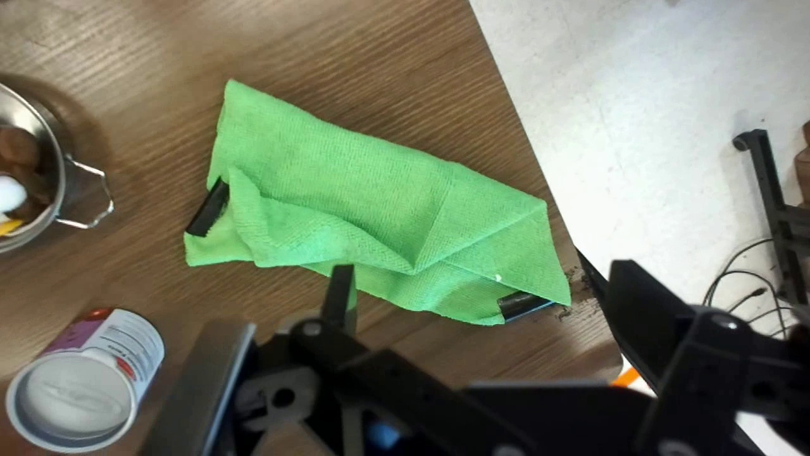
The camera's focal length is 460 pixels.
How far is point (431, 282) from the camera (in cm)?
33.5
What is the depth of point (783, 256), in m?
1.304
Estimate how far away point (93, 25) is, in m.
0.275
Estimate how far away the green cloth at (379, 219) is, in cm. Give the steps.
Actual span ≈ 26.5 cm
Opposite edges: (209, 172), (561, 270)
Span in pixels = √((561 - 209)² + (270 - 172)²) = 365 px
Distance = focal length × actual span / span in pixels = 460 × 26.5 / 365 = 33.4 cm
